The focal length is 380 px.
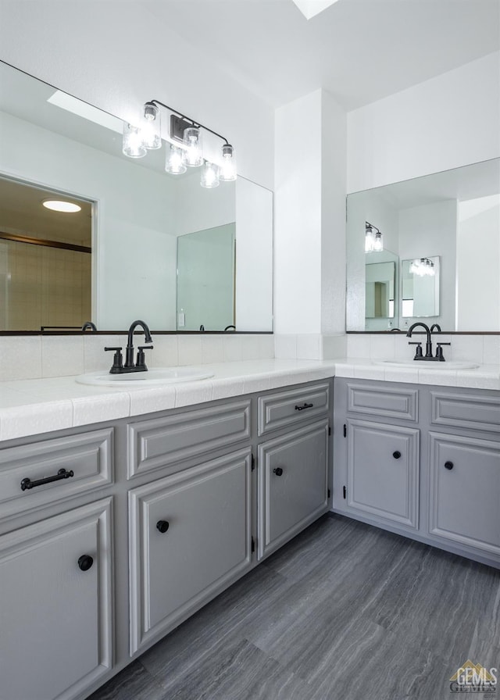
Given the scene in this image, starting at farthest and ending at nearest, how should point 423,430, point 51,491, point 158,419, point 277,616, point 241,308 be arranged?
point 241,308 → point 423,430 → point 277,616 → point 158,419 → point 51,491

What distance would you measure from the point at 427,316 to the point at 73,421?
6.69 feet

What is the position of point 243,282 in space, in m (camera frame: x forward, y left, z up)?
(2.35, 0.04, 0.41)

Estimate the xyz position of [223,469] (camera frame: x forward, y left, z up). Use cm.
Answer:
(139, 10, -44)

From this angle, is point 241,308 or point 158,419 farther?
point 241,308

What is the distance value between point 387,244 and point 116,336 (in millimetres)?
1765

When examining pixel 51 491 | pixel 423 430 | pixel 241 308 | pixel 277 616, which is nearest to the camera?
pixel 51 491

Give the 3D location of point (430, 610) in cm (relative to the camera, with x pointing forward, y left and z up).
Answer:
(144, -68, -98)

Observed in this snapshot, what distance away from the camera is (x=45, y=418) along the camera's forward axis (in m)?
0.90

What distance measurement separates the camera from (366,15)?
5.88 ft

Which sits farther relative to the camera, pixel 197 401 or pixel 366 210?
pixel 366 210

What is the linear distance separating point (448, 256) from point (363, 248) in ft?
1.72

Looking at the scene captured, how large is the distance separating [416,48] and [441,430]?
1954 mm

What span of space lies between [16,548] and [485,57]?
295 cm

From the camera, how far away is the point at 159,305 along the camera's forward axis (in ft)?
6.06

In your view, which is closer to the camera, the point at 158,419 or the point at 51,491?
the point at 51,491

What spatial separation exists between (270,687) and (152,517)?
606 mm

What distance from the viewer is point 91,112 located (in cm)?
156

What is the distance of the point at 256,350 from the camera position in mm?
2400

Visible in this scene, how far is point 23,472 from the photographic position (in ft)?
2.87

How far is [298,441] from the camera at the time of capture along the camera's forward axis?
179 centimetres

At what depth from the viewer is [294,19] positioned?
1815 millimetres

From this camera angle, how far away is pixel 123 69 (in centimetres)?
166
